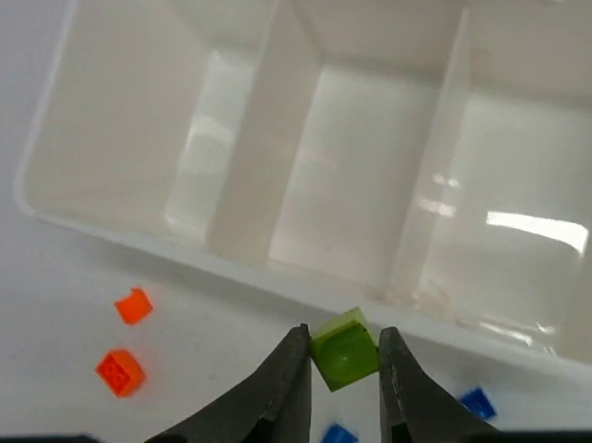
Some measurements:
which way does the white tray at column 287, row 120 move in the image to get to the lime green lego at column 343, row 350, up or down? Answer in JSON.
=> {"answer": "down"}
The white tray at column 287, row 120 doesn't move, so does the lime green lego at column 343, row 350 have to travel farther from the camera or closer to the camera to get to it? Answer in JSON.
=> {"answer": "farther"}
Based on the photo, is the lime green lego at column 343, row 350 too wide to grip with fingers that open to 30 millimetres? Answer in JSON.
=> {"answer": false}
